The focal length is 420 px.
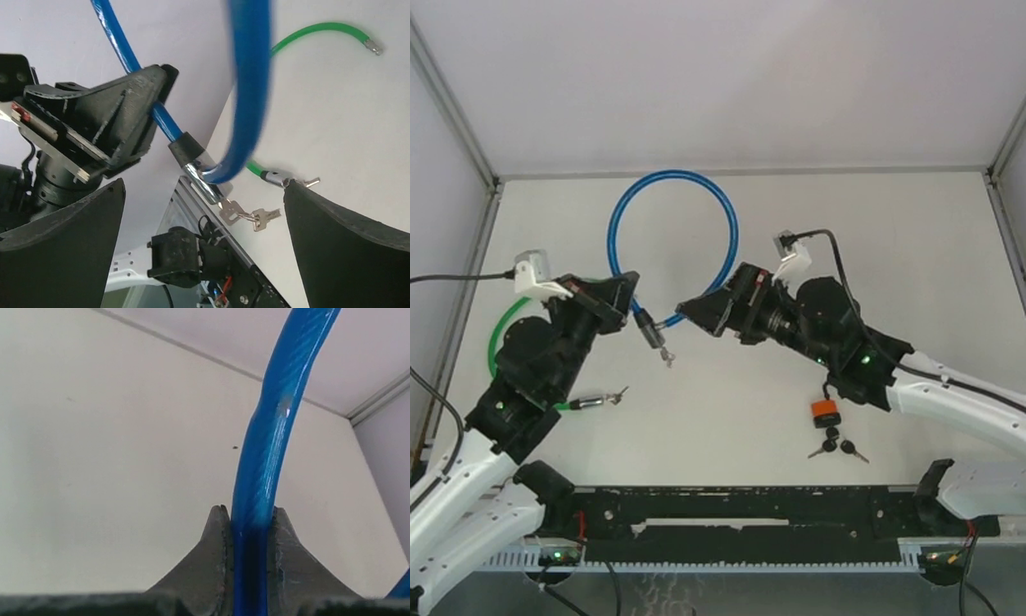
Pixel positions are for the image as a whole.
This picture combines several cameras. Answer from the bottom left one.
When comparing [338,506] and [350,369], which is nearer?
[338,506]

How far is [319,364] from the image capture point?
83.7 cm

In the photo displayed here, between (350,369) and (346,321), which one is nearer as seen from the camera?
(346,321)

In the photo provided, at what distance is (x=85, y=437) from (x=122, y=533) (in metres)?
0.119

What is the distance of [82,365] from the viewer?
55.6 centimetres

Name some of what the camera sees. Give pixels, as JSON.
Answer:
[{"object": "cable", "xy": [252, 603]}]

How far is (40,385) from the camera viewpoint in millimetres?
500

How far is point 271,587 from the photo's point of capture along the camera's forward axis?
7.9cm

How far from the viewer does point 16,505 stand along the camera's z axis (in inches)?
16.15

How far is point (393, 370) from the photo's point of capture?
2.903ft

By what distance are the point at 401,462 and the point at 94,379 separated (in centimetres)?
67.3

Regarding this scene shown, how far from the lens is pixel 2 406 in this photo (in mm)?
459

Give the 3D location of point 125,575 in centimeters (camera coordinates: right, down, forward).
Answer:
(-7.9, 11.3, 43.3)

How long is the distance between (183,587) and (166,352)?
0.631 meters

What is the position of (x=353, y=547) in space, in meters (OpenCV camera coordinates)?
(0.255, 0.147, 0.701)

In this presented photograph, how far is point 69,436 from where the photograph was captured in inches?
19.12

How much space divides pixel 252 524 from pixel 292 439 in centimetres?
66.9

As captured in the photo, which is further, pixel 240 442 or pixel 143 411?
pixel 240 442
